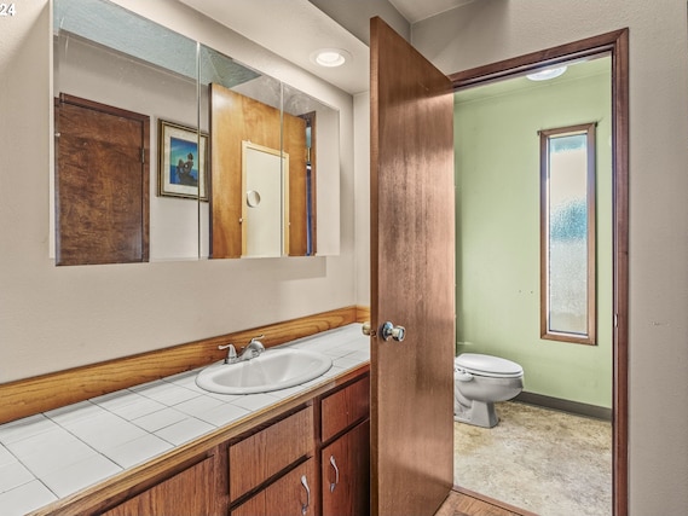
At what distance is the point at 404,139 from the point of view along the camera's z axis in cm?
148

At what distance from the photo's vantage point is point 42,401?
1.14 metres

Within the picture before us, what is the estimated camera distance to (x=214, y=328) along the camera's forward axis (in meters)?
1.61

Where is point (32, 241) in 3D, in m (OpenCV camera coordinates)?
(-0.89, -0.05, 1.14)

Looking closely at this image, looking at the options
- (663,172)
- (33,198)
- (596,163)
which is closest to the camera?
(33,198)

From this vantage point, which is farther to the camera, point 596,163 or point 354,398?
point 596,163

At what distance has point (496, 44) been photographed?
1.75 metres

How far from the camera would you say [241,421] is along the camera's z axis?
3.56ft

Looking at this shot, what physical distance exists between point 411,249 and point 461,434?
1651 mm

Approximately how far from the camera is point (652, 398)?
1.42 metres

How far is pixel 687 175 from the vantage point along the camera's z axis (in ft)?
4.47

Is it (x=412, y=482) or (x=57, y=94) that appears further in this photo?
(x=412, y=482)

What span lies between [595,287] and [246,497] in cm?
257

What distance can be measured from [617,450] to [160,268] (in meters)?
1.83

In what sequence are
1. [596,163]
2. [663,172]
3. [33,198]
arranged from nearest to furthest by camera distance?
[33,198]
[663,172]
[596,163]

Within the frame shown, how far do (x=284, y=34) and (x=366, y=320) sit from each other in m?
1.57

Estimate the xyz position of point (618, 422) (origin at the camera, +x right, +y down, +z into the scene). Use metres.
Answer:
(1.03, 0.62, 1.47)

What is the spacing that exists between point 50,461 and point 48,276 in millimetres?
530

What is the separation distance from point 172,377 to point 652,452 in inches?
69.4

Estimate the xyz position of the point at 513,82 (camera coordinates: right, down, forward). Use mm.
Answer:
(1172, -1214, 2718)

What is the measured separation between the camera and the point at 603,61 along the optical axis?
238cm

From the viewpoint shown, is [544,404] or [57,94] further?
[544,404]

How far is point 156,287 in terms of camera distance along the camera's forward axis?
4.66ft
